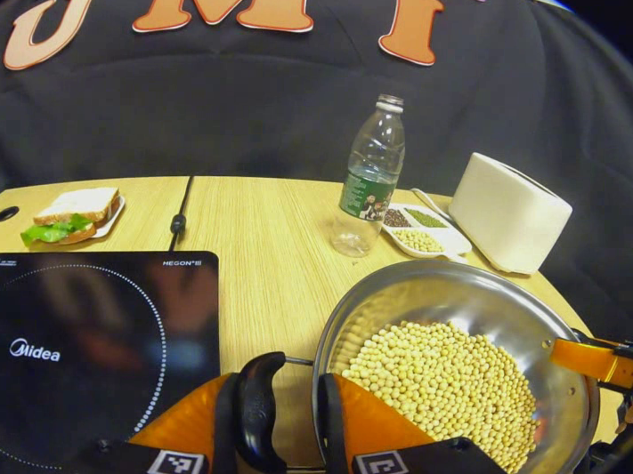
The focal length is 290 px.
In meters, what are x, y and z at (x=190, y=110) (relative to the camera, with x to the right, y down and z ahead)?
(-0.245, -0.302, 0.489)

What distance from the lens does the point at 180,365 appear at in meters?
0.127

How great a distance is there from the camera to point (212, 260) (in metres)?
0.216

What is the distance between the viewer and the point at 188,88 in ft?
1.503

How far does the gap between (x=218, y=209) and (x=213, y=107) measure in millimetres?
293

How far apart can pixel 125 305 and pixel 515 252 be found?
0.474 meters

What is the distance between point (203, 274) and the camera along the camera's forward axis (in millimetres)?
199

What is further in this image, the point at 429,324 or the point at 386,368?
the point at 429,324

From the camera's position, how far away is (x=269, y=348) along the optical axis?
204mm

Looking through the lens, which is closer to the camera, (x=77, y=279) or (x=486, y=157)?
(x=77, y=279)

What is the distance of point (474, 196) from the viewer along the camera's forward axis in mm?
451

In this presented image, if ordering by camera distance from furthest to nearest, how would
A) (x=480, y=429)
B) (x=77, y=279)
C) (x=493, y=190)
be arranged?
(x=493, y=190)
(x=77, y=279)
(x=480, y=429)

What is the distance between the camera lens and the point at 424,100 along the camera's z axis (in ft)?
1.987

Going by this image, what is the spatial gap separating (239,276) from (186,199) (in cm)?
20.1

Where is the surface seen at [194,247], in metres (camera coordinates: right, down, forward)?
(-0.136, 0.012, 0.297)

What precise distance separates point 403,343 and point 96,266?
10.02 inches

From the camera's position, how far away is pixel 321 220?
1.380 feet
